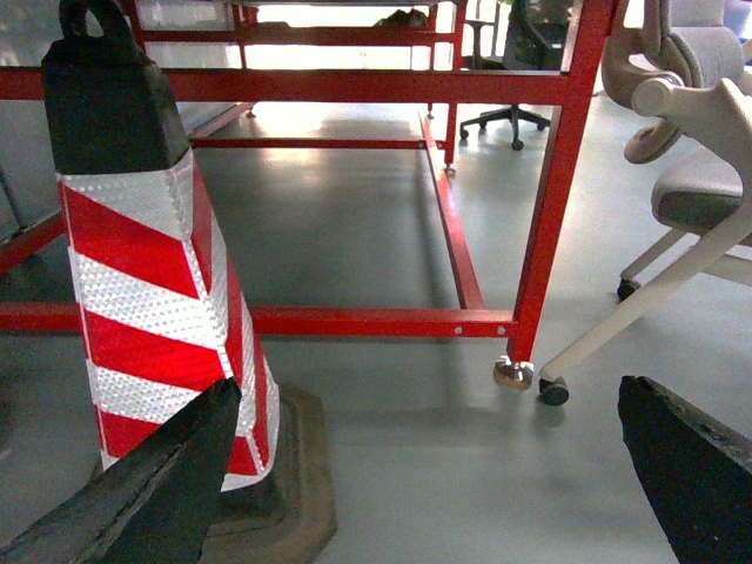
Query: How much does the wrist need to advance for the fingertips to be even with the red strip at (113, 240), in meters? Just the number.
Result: 0.336
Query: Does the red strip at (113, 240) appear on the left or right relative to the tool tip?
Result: left
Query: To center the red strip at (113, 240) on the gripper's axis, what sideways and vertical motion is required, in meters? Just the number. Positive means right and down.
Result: (-0.275, 0.113)
